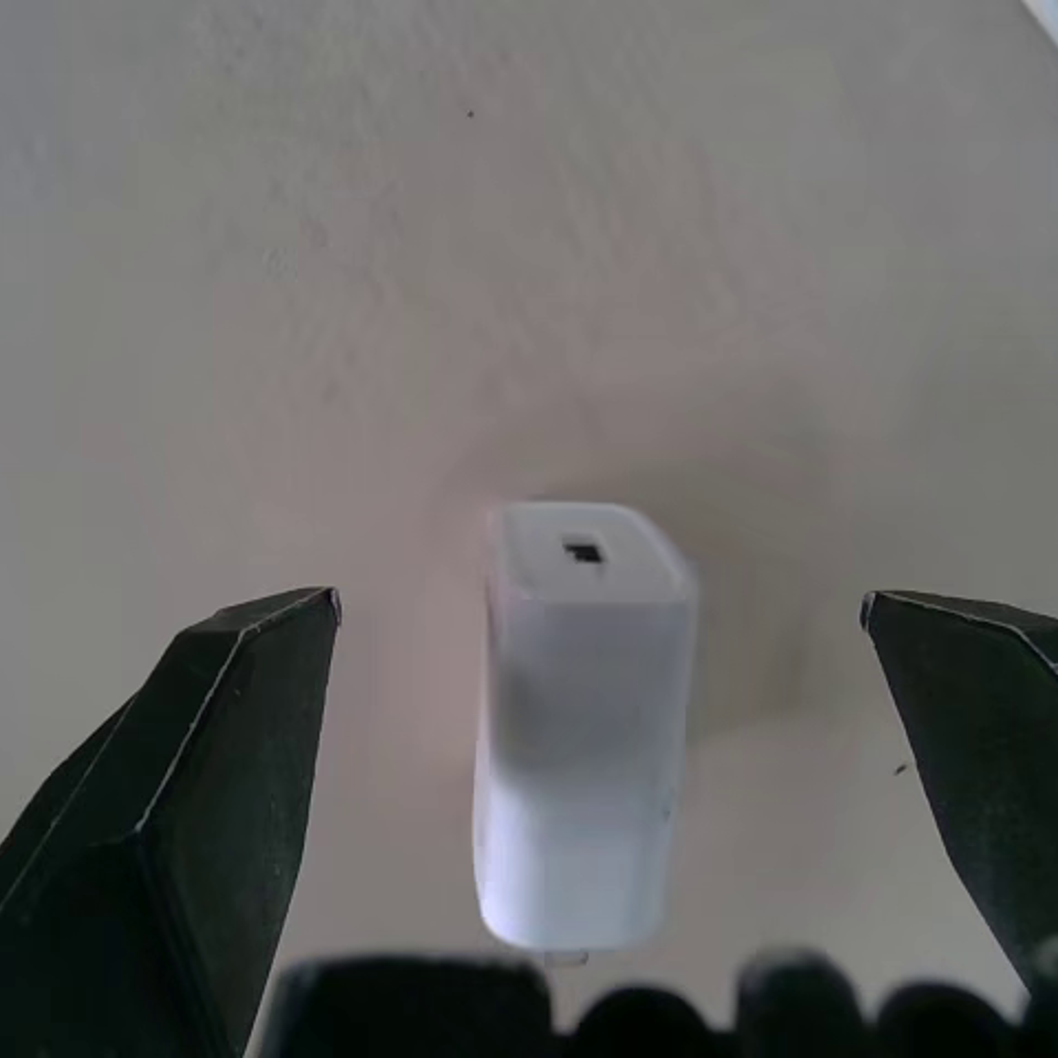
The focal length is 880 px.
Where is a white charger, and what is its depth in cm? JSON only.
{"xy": [587, 717], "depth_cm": 9.7}
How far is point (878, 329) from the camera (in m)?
0.127
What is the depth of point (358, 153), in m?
0.111
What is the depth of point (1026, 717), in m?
0.076
